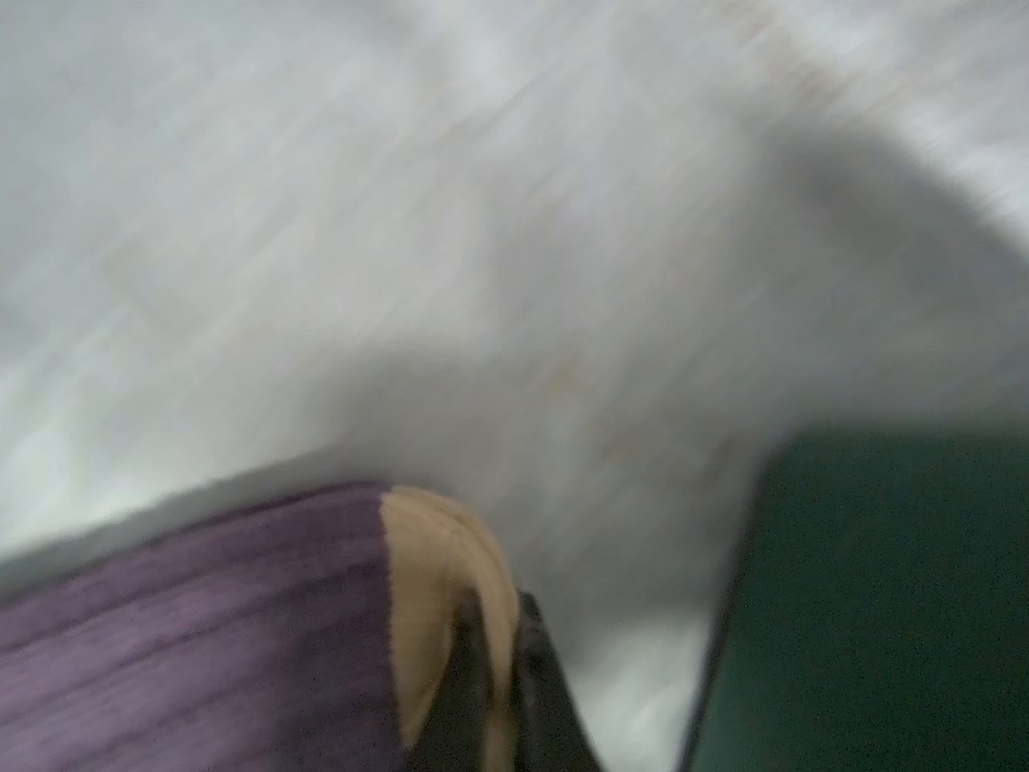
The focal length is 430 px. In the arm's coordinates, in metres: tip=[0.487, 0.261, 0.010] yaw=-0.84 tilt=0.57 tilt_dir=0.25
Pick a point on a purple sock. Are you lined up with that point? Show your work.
Purple sock: pixel (173, 635)
Where the gripper would land: (496, 624)
Error right in the picture ≈ -0.057 m
Error up in the picture ≈ 0.010 m (measured parallel to the ground, though from here the point appears below the landing spot)
Picture right, in the arm's axes = (cos(yaw), sin(yaw)) = (cos(-0.84), sin(-0.84)) = (0.667, -0.745)
Picture up, in the arm's axes = (-sin(yaw), cos(yaw)) = (0.745, 0.667)
Move = error right · picture right + error up · picture up = -0.057 · (0.667, -0.745) + 0.010 · (0.745, 0.667) = (-0.031, 0.049) m
New position = tip + move = (0.487, 0.261) + (-0.031, 0.049) = (0.456, 0.310) m
Length of the move = √((-0.031)² + 0.049²) = 0.058 m
Lined up (within 0.02 m)? 0.058 ≥ 0.02, so no
